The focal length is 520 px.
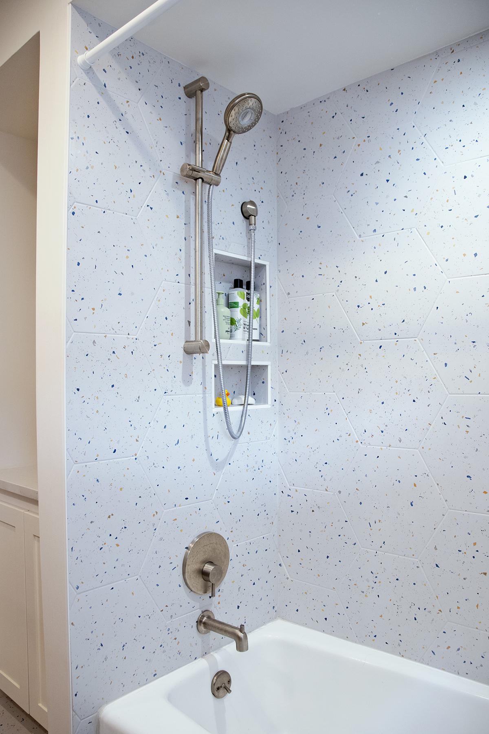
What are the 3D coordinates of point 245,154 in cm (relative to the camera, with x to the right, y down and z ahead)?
(1, -76, 187)

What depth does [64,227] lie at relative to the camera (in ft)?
4.32

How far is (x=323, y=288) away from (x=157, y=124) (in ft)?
2.47

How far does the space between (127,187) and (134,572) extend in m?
1.07

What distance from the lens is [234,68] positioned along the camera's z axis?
1.68 m

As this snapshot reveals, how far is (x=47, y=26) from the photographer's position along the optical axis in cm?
139

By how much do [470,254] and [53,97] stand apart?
1207 mm

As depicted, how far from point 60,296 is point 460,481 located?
47.4 inches

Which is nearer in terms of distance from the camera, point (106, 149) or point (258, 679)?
point (106, 149)

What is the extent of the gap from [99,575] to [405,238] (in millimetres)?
1316

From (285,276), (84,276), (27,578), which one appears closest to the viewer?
(84,276)

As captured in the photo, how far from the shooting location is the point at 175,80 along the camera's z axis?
1.62 metres

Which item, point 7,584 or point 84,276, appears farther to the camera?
point 7,584

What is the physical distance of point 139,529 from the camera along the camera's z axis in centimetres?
147

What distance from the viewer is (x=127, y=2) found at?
133 cm

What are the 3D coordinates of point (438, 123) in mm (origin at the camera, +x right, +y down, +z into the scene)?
(575, -722, 1553)

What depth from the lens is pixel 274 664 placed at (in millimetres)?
1750

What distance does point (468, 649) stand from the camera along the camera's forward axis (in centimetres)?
147

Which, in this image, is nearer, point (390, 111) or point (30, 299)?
point (390, 111)

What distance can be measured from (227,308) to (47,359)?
675 millimetres

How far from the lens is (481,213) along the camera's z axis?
1.47 m

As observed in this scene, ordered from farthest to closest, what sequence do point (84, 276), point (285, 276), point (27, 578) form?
point (285, 276), point (27, 578), point (84, 276)

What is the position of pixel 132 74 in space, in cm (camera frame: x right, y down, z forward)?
(-32, -83, 149)
